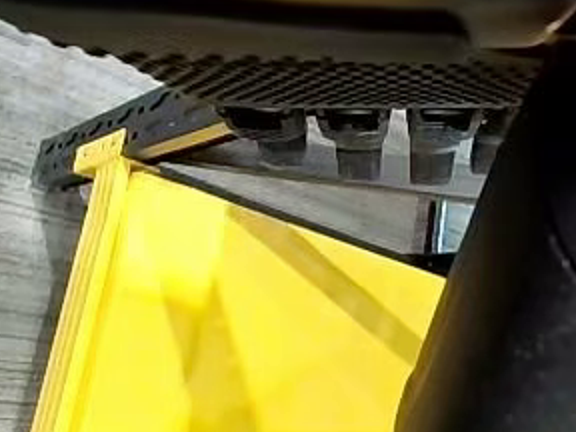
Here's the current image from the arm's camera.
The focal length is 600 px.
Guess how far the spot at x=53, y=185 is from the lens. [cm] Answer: Somewhere near 61.9 cm.
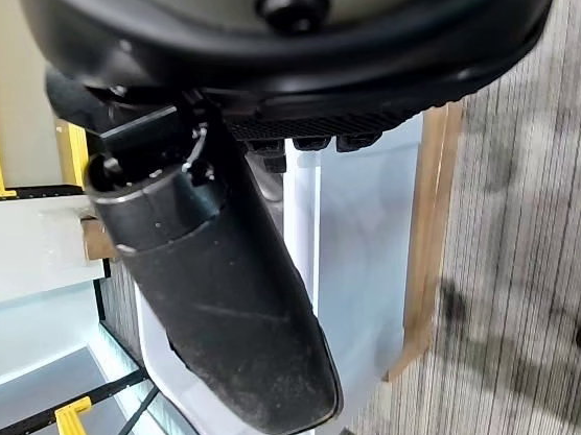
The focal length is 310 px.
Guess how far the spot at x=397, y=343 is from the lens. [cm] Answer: Somewhere near 54.2 cm.
